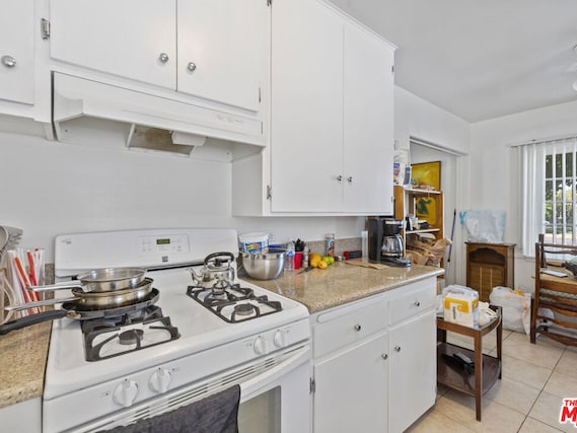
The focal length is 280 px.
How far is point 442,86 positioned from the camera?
2.79m

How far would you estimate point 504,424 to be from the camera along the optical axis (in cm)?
176

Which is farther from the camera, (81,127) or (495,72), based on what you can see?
(495,72)

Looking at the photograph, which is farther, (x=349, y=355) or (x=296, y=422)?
(x=349, y=355)

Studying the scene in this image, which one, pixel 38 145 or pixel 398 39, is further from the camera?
pixel 398 39

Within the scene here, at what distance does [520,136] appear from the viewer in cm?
354

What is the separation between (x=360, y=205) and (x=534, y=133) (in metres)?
3.06

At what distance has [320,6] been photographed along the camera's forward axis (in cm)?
163

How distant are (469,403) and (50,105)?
2775mm

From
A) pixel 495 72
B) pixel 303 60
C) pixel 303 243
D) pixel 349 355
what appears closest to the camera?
pixel 349 355

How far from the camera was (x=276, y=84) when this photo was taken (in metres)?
1.46

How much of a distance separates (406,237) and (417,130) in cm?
114

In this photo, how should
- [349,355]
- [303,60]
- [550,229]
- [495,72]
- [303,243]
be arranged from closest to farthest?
[349,355]
[303,60]
[303,243]
[495,72]
[550,229]

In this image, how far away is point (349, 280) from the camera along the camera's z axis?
1525mm

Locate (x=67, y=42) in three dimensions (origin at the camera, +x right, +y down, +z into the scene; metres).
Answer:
(-0.73, -0.58, 0.92)

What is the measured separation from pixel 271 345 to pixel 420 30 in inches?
86.6

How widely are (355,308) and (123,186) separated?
1.22 metres

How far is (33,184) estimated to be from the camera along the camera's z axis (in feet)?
3.66

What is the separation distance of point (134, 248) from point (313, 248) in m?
1.17

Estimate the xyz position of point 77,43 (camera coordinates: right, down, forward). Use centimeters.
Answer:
(-71, -58, 94)

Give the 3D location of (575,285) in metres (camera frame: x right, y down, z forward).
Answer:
(2.58, 0.62, 2.59)

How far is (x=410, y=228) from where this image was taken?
2682mm

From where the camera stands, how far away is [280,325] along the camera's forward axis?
0.98 meters
